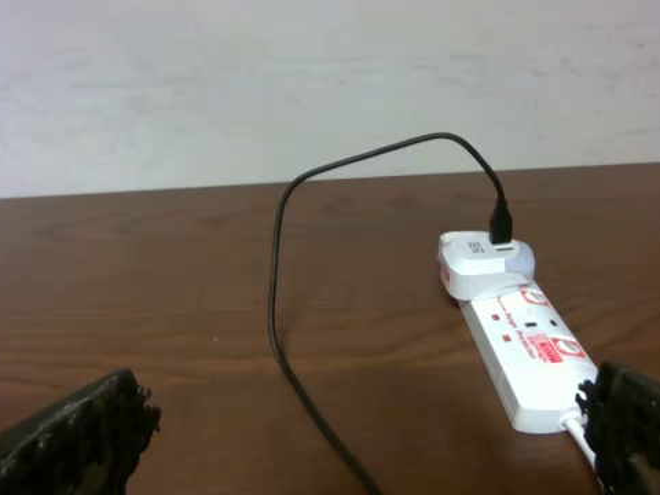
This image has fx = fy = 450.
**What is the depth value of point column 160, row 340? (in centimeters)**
That's 36 centimeters.

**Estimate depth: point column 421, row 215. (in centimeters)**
Maybe 50 centimeters.

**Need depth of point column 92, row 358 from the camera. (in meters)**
That's 0.35 meters.

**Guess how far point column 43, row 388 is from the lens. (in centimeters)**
Estimated at 33 centimeters.

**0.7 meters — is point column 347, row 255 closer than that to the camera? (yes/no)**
yes

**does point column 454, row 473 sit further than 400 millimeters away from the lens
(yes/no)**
no

